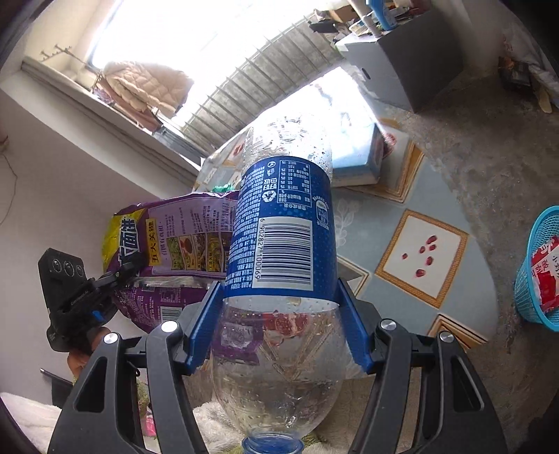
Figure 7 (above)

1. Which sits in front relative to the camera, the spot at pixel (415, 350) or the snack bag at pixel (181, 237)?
The spot at pixel (415, 350)
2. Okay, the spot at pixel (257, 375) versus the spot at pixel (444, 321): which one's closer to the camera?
The spot at pixel (257, 375)
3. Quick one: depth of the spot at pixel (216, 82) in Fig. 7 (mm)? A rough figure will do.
1854 mm
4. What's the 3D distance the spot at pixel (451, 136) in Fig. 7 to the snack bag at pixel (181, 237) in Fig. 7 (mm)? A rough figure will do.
321 mm
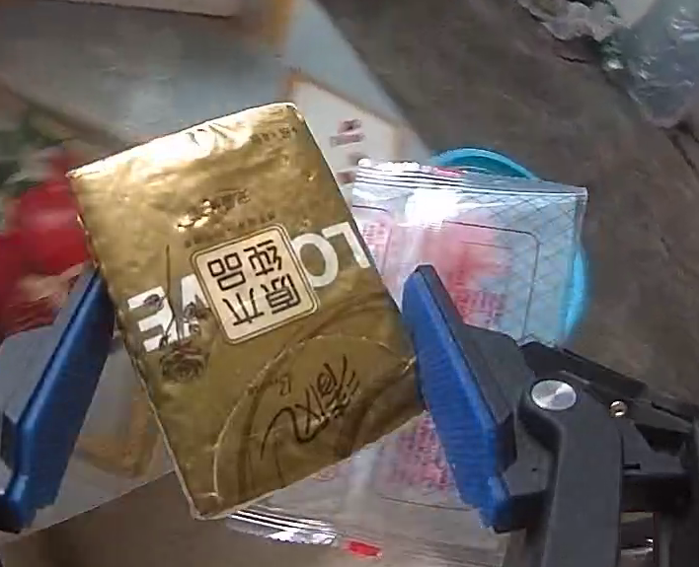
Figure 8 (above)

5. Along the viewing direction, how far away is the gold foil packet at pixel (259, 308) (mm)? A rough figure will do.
110 mm
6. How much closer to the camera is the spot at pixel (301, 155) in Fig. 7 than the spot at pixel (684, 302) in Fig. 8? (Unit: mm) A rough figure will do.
1015 mm
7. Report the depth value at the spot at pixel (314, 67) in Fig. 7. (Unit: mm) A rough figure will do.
1745 mm
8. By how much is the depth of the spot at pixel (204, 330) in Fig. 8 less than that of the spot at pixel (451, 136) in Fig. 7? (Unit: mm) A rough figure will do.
59 mm
